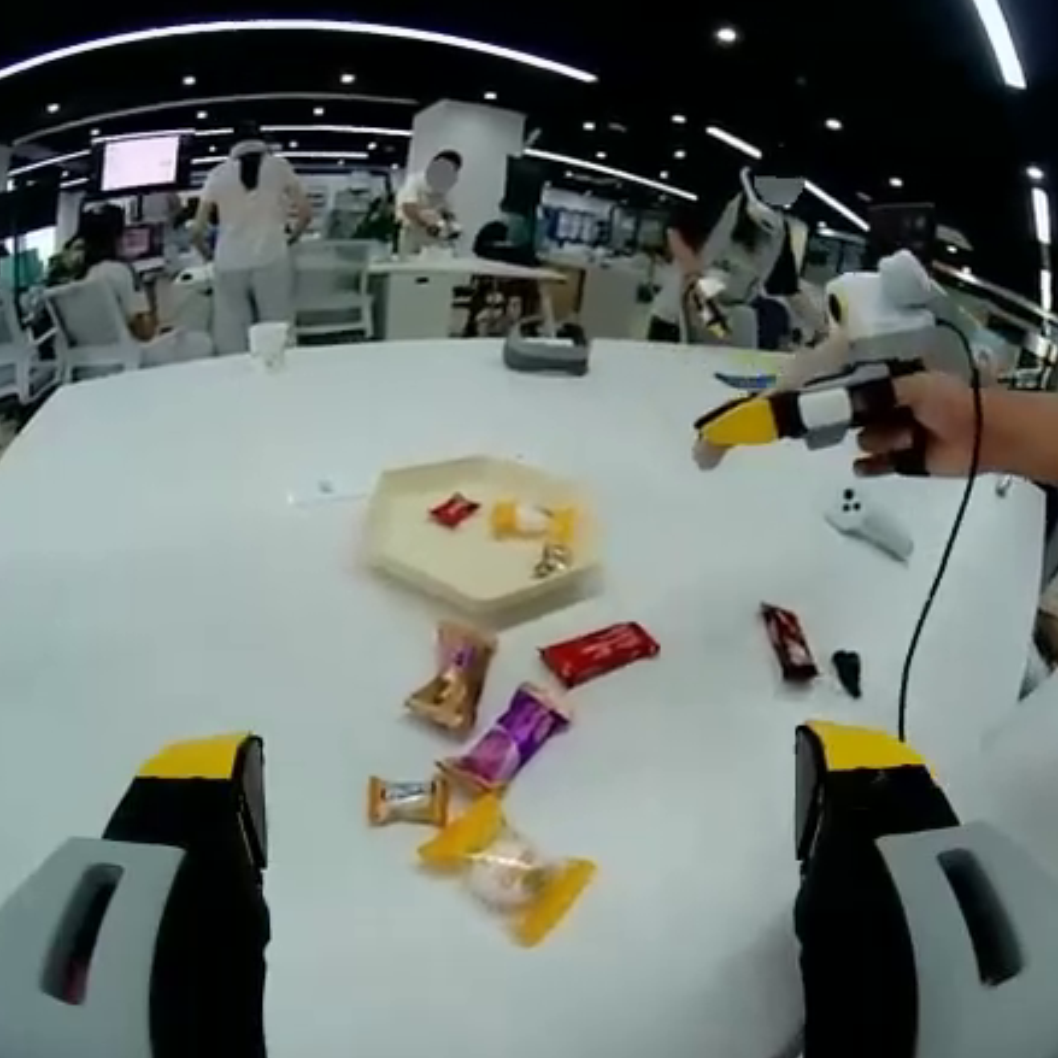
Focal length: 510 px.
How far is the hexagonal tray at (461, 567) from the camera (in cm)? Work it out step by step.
Real size ~ 19.6 cm
Edges: (367, 539), (596, 539)
Size in the image = 596 - 367 = 229 px
Distance from the camera = focal length * real size / size in the image = 510 * 19.6 / 229 = 43.7 cm
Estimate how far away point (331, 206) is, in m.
4.84
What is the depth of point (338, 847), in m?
0.20
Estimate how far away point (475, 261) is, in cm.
330.9
